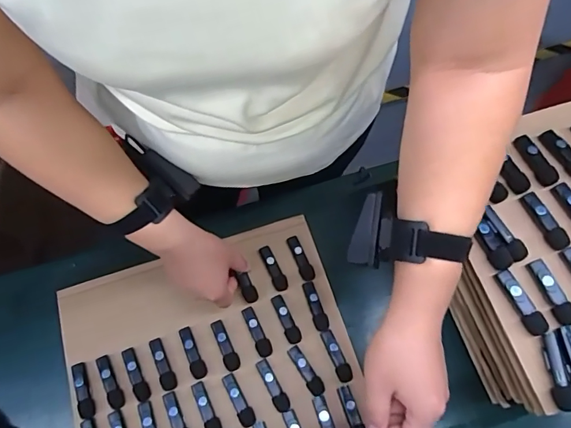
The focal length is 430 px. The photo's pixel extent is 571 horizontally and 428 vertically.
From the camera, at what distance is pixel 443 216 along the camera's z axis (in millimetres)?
342

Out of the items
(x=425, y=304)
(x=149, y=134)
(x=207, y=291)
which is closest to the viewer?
(x=425, y=304)

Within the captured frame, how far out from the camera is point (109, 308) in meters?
0.570

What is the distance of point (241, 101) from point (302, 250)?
1.000 ft

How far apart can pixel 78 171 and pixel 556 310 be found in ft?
1.526

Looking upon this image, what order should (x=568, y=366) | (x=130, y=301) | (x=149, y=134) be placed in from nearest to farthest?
(x=568, y=366) → (x=149, y=134) → (x=130, y=301)

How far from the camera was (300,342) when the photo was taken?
0.550 meters

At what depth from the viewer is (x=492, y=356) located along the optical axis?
477 mm

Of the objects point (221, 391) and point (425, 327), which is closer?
point (425, 327)

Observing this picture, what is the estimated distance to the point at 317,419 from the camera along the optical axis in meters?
0.518

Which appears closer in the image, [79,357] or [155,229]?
[155,229]

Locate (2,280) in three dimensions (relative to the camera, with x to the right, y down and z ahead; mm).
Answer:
(-386, 91, 596)

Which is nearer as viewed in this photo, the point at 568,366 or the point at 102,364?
the point at 568,366

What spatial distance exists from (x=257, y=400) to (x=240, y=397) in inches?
0.81

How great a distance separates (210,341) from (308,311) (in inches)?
5.15

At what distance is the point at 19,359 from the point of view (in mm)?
558

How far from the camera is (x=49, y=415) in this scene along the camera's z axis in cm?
53.5

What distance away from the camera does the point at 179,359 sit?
0.545m

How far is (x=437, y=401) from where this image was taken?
347 millimetres

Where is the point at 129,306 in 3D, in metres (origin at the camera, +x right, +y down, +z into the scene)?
(-0.203, 0.120, 0.568)

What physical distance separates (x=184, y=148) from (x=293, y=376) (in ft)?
0.995

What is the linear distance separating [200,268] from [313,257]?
6.61 inches

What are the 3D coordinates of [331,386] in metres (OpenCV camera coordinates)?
(0.057, 0.211, 0.532)
